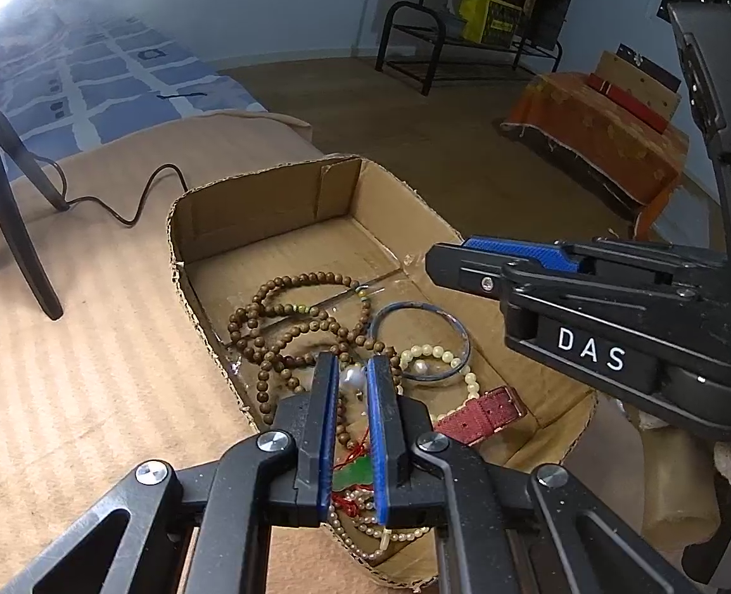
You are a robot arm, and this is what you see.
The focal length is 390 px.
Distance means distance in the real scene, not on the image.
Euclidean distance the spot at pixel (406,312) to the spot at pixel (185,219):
17 cm
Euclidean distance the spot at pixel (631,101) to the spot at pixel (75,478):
189 cm
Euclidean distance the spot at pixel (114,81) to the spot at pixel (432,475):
77 cm
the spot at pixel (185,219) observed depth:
24 cm
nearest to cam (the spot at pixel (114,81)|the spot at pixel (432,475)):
The spot at pixel (432,475)
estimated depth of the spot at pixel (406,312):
29 cm
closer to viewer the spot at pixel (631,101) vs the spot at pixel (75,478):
The spot at pixel (75,478)
